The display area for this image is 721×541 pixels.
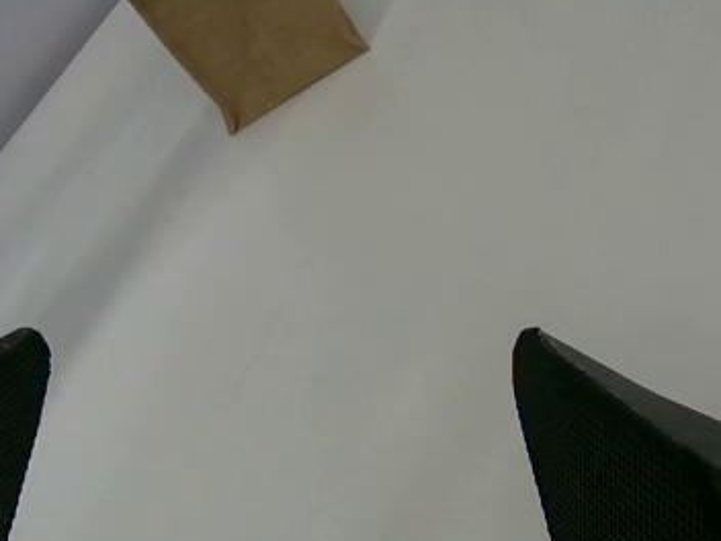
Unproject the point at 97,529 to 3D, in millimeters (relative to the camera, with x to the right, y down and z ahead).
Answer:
(-172, 169, 513)

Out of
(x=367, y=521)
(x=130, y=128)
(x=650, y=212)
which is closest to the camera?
(x=367, y=521)

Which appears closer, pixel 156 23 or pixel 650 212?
pixel 650 212

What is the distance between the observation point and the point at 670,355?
421 mm

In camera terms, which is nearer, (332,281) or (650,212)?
(650,212)

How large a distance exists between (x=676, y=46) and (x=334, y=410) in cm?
31.9

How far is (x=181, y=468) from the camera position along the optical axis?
1.679 feet

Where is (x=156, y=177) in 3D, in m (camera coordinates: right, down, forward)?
(-0.181, -0.083, 0.697)

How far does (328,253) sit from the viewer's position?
1.838ft

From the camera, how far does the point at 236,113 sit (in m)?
0.675

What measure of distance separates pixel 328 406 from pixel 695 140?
268mm

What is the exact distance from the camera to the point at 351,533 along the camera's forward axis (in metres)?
0.440

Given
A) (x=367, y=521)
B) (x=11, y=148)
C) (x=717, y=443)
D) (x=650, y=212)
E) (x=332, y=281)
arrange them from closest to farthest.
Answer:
1. (x=717, y=443)
2. (x=367, y=521)
3. (x=650, y=212)
4. (x=332, y=281)
5. (x=11, y=148)

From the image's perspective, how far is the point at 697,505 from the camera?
0.086m

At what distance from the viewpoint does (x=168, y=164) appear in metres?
0.699

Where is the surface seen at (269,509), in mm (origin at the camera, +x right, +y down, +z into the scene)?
(-54, 139, 469)

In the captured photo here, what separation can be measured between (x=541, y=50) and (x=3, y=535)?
530mm

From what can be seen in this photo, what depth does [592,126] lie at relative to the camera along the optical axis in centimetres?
52.2

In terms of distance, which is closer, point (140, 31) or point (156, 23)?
point (156, 23)

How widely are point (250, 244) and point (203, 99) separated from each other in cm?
20.4

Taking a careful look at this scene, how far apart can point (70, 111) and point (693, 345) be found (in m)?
0.663

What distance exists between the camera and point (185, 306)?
591 millimetres

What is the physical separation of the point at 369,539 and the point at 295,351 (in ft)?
0.449
